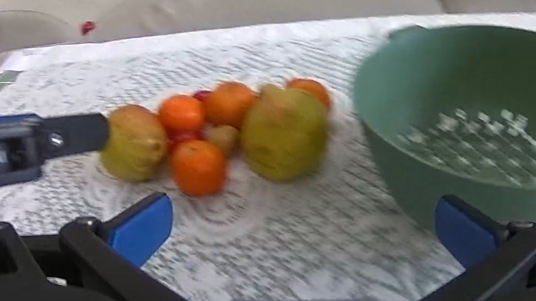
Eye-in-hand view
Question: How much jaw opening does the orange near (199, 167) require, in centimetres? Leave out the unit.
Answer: 4

